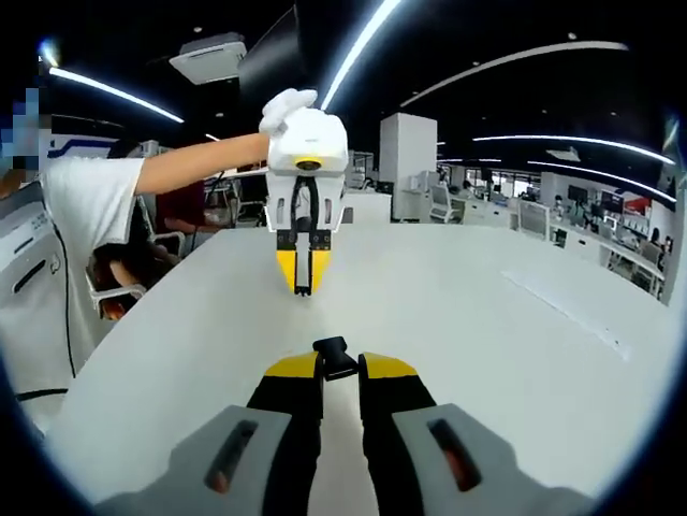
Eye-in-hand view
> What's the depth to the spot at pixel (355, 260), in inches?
I'd say 15.2 inches.
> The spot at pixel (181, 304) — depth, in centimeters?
It's roughly 22.6 centimeters from the lens.
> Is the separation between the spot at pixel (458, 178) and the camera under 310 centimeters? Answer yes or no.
no
